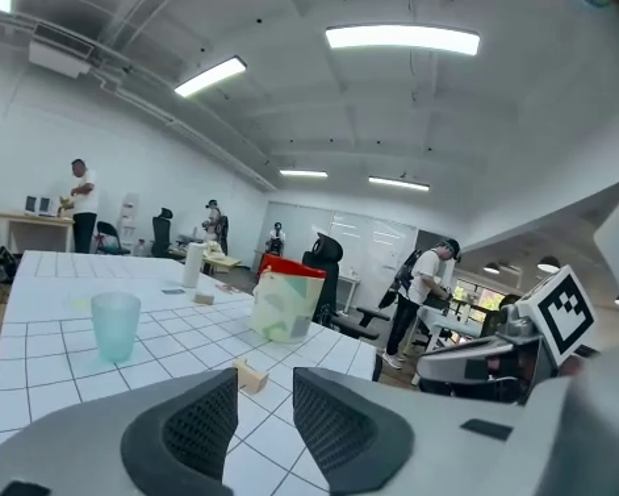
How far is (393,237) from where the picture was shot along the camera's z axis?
5.02 metres

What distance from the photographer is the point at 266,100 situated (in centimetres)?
356.3

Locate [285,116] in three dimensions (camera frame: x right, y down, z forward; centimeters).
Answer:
(-41.2, -290.0, 401.7)

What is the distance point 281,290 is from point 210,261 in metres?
1.47

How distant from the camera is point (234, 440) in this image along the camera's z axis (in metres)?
0.16

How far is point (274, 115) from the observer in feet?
13.15

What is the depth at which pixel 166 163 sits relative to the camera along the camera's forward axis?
3.19 metres

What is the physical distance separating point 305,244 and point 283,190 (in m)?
1.94

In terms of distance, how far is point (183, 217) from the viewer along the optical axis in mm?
3756

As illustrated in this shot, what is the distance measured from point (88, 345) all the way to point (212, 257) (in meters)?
1.72

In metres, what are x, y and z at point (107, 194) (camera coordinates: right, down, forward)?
(-3.256, -1.031, 2.229)

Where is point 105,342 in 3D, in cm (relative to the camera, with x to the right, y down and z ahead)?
(-29.0, 13.3, 17.3)

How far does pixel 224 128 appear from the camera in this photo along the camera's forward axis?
404.2 centimetres

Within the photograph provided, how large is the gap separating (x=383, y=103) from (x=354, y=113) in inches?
24.65

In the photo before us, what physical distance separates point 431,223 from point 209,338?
5506 millimetres

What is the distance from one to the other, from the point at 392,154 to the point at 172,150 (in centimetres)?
465.2

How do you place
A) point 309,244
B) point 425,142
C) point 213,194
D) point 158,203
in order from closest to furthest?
point 158,203
point 425,142
point 213,194
point 309,244

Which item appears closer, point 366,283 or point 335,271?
point 335,271

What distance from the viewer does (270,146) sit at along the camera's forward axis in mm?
5301

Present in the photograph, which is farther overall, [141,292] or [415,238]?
[415,238]

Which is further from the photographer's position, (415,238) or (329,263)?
(415,238)

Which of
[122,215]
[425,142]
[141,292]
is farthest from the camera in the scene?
[425,142]

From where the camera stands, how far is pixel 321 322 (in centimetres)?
114.3
